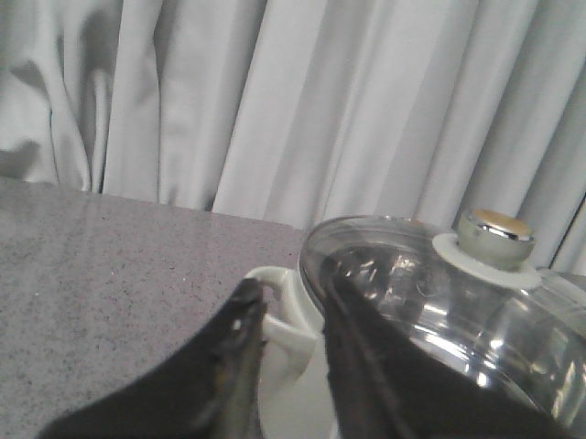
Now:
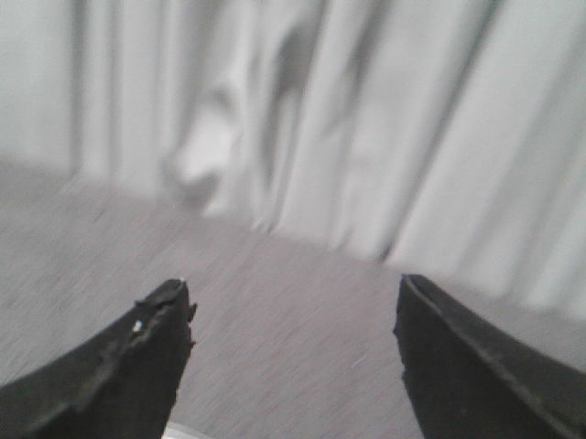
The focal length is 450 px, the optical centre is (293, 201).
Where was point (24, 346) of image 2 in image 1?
out of view
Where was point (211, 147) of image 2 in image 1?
[24, 123]
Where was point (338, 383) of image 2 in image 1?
[160, 299]
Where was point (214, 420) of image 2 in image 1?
[50, 337]
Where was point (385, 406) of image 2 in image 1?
[199, 308]
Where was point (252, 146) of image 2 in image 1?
[67, 120]
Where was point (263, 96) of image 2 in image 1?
[72, 72]
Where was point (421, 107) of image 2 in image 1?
[217, 79]
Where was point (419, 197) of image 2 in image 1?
[227, 156]
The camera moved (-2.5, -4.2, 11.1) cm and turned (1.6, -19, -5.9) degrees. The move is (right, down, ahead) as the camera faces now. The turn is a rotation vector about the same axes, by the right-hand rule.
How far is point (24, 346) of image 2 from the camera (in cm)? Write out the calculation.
Match in image 1: out of view, so can't triangulate
Depth ≈ 35.2 cm
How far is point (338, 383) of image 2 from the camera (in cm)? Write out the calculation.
Match in image 1: (160, 299)
Lens distortion: small
Without the rotation = (160, 299) rotated by (-1.6, 19, 5.9) degrees = (303, 302)
Shift in y = 302 − 383 = -81 px
Pixels from centre = 302 − 201 = 101 px
Depth = (focal length × move down − pixels from centre × move ahead) / shift = (450 × (-4.2) − 101 × 11.1) / (-81) = (-1890 − 1121.1) / (-81) = -3011.1 / (-81) = 37.2 cm
